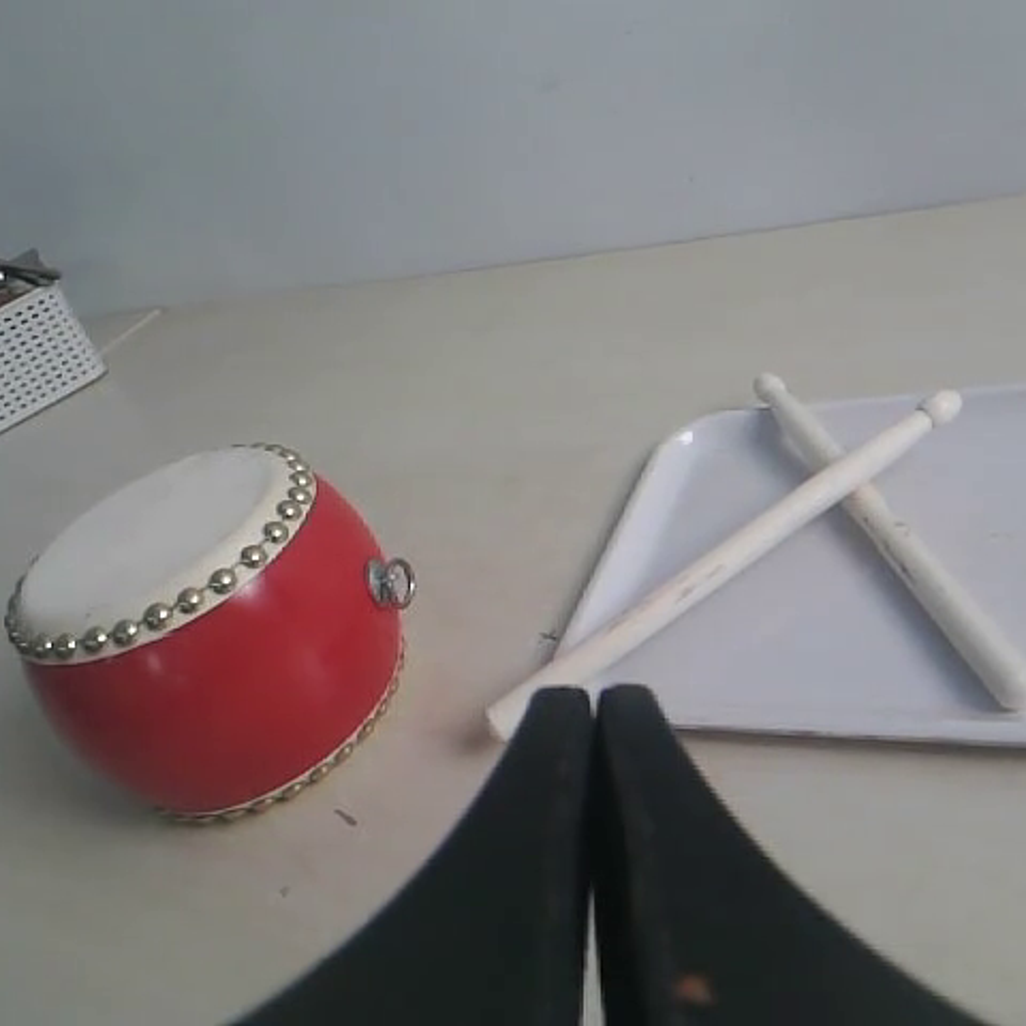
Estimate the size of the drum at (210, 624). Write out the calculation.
Physical size ≈ 14.6 cm
Opposite edges: (95, 505), (341, 759)
Apparent size = √((341 - 95)² + (759 - 505)²) = 354 px
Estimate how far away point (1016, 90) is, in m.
0.591
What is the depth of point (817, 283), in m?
0.624
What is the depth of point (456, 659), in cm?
45.3
